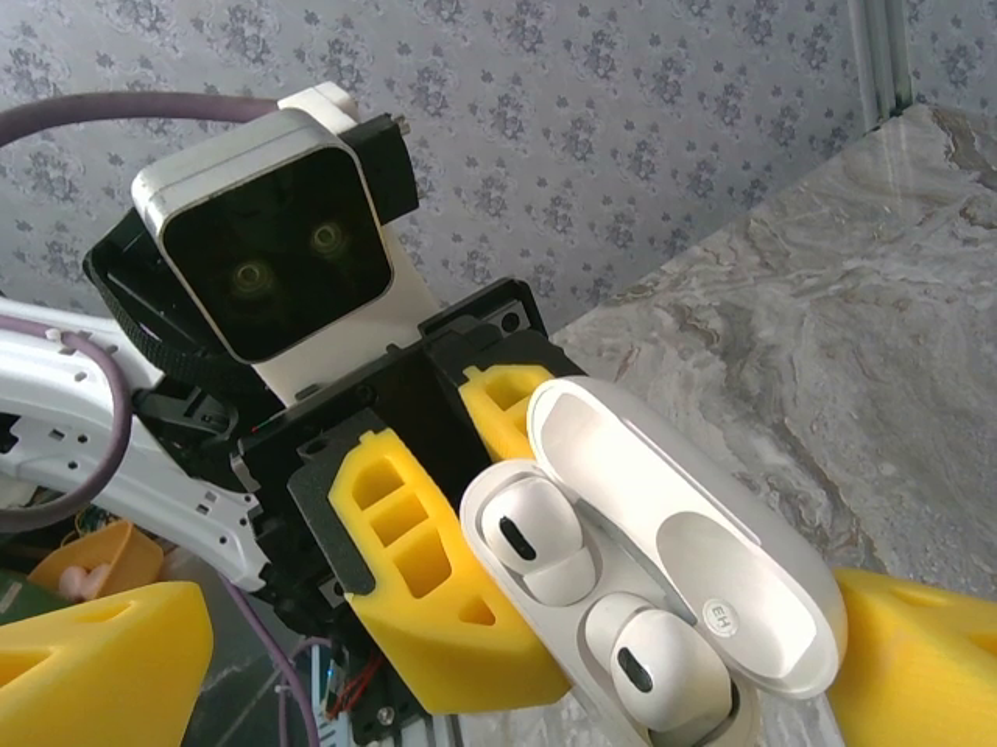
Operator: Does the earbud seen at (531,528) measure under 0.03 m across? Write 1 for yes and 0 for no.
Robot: 1
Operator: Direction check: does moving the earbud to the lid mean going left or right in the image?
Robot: right
